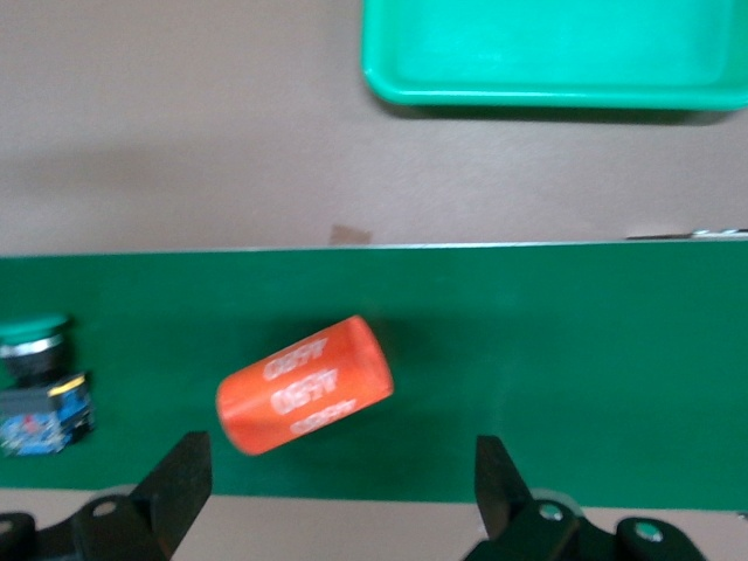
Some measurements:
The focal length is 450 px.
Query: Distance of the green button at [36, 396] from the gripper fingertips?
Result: Roughly 203 millimetres.
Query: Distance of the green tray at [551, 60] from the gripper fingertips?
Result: Roughly 277 millimetres.
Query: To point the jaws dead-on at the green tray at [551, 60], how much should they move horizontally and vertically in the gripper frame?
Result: Right by 128 millimetres, then up by 190 millimetres.
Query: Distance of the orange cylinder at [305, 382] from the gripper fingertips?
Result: Roughly 41 millimetres.
